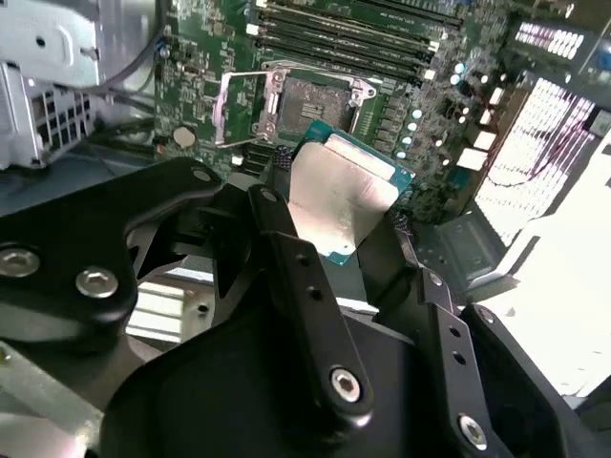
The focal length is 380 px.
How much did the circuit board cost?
I can't tell its price from the photo.
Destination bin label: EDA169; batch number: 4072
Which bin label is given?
The destination bin label is EDA169.
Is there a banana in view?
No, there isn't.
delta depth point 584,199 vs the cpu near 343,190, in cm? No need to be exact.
The distance from the camera to point 584,199 exceeds that to the cpu near 343,190 by 8 centimetres.
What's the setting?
It's the inside of an open computer case with a green circuit board.
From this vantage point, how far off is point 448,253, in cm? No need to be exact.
From the lens, point 448,253 is about 33 centimetres away.
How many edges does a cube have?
12 edges
